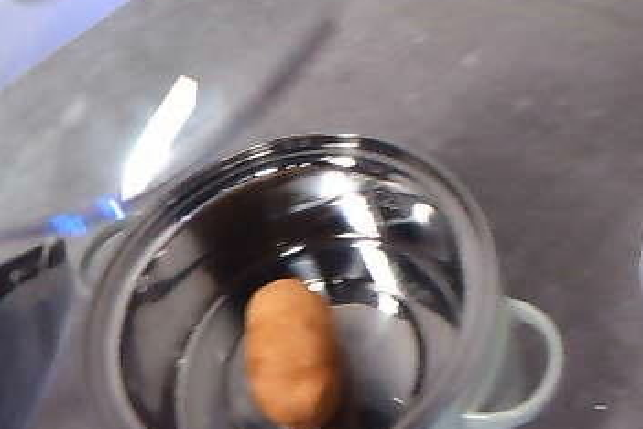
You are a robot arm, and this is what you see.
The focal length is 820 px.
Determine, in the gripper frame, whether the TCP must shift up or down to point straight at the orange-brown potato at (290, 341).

down

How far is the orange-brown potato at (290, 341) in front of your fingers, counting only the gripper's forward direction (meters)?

0.271 m

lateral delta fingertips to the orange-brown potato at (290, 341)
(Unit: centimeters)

4.1 cm to the left

